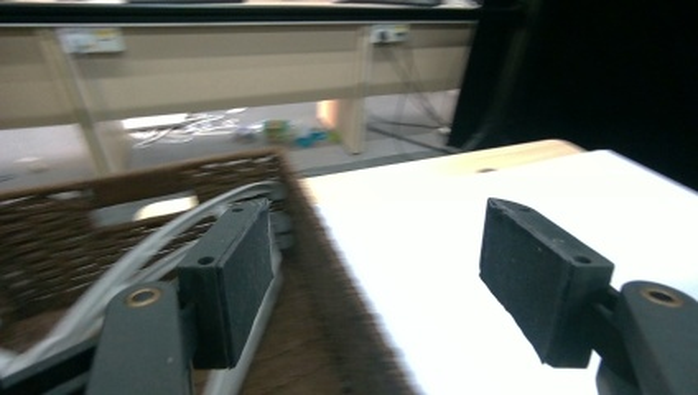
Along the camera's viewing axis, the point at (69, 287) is 33.4 centimeters out.
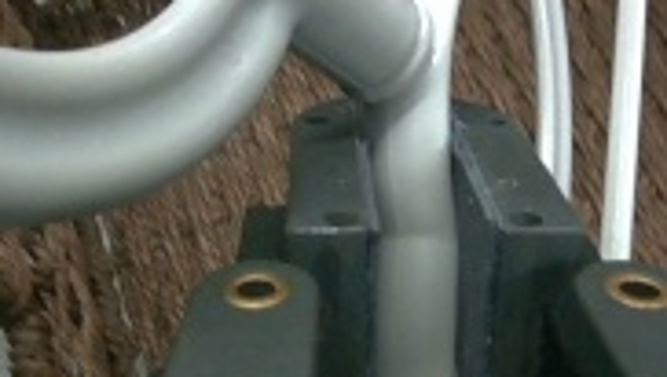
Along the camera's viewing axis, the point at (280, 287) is 7.4 centimeters out.
